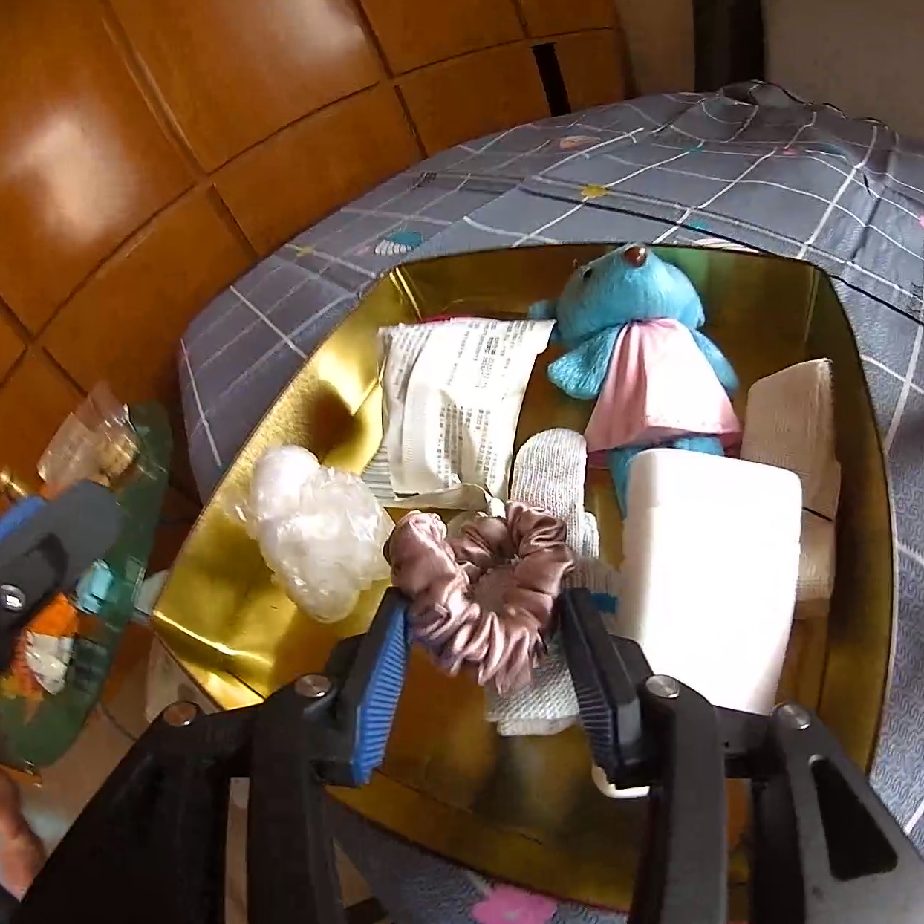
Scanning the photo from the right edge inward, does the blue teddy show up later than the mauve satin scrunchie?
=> no
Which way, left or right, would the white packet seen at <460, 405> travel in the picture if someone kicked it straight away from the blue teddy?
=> left
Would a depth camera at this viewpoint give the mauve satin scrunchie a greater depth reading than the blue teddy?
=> no
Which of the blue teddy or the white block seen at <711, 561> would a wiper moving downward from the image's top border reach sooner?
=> the blue teddy
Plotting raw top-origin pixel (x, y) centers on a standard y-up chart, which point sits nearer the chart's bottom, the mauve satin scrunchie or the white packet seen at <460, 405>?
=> the white packet
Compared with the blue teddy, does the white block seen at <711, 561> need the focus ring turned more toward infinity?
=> no
